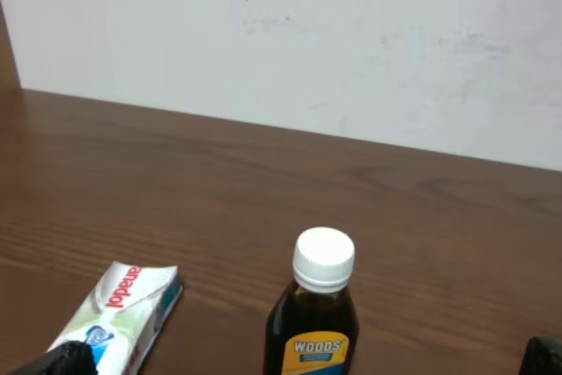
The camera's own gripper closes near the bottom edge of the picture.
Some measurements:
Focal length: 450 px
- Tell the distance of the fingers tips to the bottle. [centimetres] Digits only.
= 14.0
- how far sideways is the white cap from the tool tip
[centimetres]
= right by 1.3
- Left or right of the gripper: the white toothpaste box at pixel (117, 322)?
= left
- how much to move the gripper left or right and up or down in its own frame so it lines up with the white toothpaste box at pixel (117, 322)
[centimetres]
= left by 11.0 and down by 11.0
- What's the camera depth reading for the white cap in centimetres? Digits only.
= 22.1
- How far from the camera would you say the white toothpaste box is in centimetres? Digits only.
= 26.9
